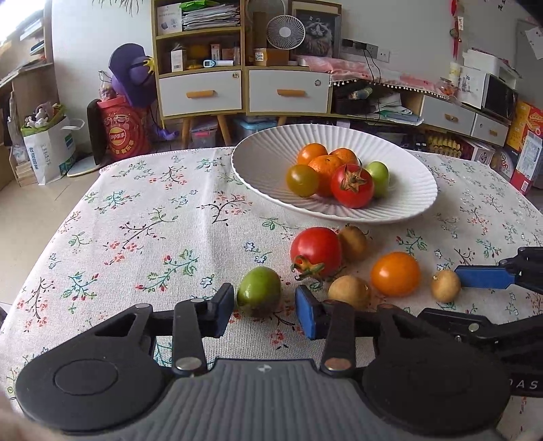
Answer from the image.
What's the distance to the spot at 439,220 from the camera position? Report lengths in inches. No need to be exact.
9 inches

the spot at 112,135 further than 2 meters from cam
No

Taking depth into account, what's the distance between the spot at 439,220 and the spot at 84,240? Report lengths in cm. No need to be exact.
38 centimeters

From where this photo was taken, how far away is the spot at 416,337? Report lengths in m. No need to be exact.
0.07 meters

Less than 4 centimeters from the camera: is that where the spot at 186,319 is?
No

